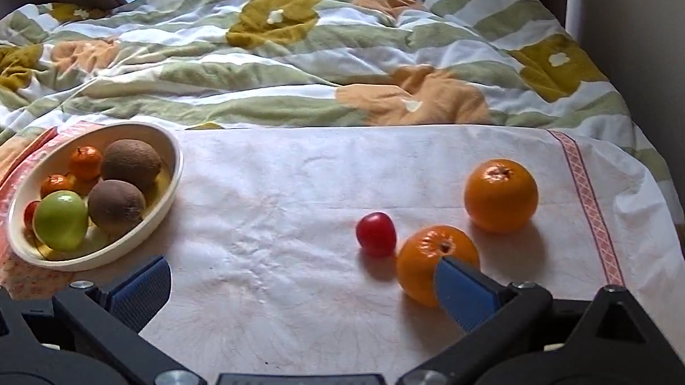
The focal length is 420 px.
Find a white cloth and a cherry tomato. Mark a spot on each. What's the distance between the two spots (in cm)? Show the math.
White cloth: at (275, 290), depth ≈ 30.5 cm
Cherry tomato: at (376, 234), depth ≈ 30.8 cm
Gap in the image plane ≈ 8.6 cm
Depth gap = 30.8 − 30.5 = 0.3 cm
Distance = √(gap in the image plane² + depth gap²) = √(8.6² + 0.3²) = 8.6 cm
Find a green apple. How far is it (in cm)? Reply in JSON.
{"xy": [61, 216], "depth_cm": 32.3}
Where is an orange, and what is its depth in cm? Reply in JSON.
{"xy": [420, 254], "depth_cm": 26.4}
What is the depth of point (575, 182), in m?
0.332
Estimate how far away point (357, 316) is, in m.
0.280
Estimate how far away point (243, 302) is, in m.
0.300
